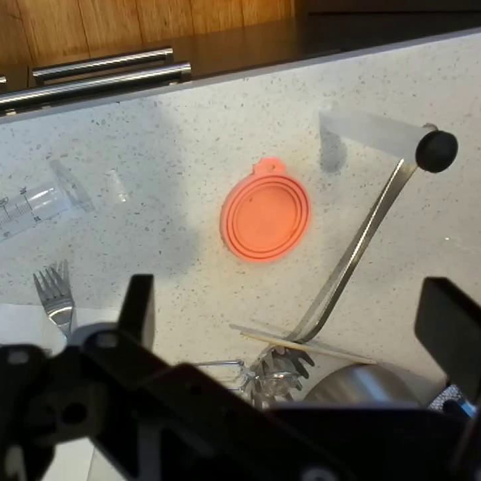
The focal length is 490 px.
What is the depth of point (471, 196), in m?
0.543
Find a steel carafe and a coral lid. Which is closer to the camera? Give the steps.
Steel carafe: pixel (360, 384), depth: about 58.9 cm
Coral lid: pixel (266, 214), depth: about 47.7 cm
Depths: 47.7 < 58.9
Answer: coral lid
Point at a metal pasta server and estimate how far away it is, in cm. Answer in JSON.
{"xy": [360, 247], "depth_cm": 53.1}
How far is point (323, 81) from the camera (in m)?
0.437
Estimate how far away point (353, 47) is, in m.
0.455
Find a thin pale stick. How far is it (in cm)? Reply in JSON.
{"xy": [309, 348], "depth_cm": 54.5}
